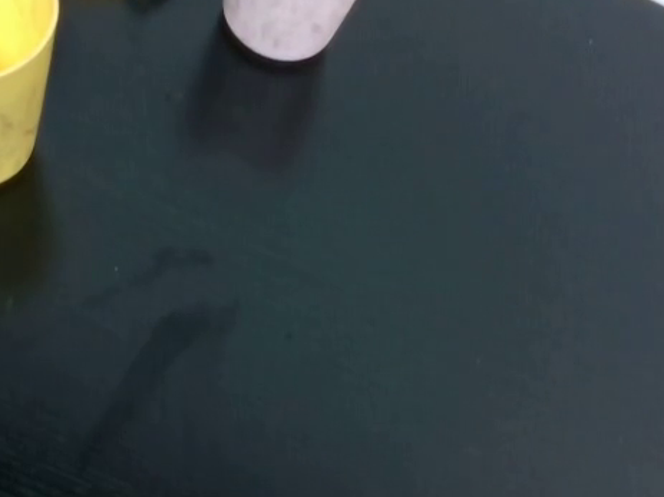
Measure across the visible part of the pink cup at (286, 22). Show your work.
True size ≈ 5.9 cm
Edges: (227, 22), (342, 22)
Apparent size = 342 − 227 = 115 px
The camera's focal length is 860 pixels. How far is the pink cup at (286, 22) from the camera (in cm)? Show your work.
Depth = focal length × true size / apparent size = 860 × 5.9 / 115 = 44.1 cm
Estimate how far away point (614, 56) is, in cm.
51.6
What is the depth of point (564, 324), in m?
0.43
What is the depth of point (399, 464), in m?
0.38
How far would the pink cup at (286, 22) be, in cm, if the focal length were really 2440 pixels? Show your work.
Depth = focal length × true size / apparent size = 2440 × 5.9 / 115 = 125.2 cm
